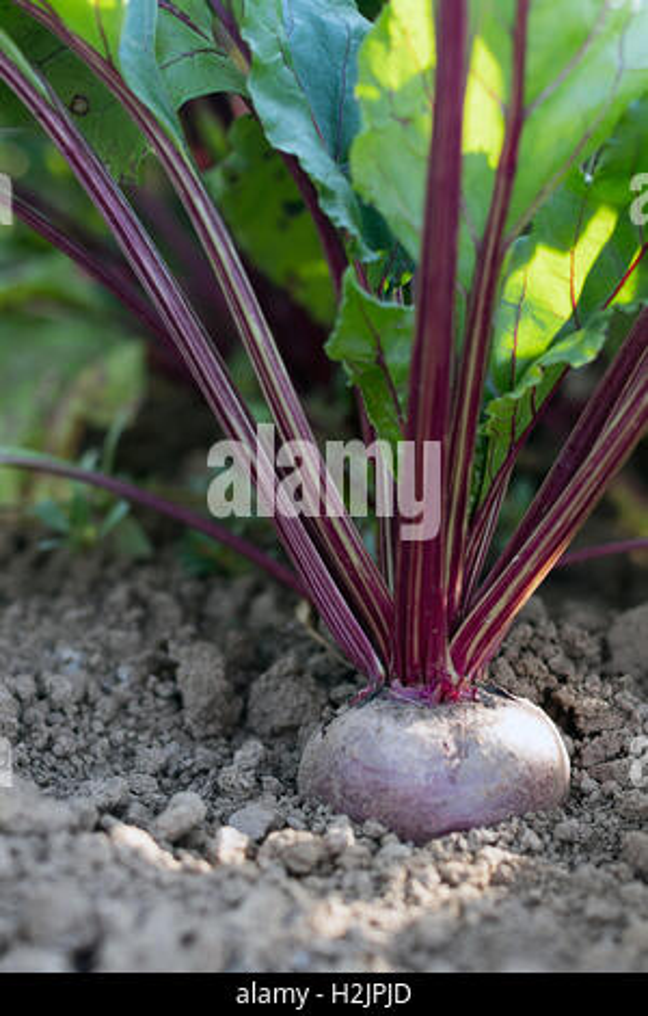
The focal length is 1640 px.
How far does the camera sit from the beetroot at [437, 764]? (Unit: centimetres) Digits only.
42.6
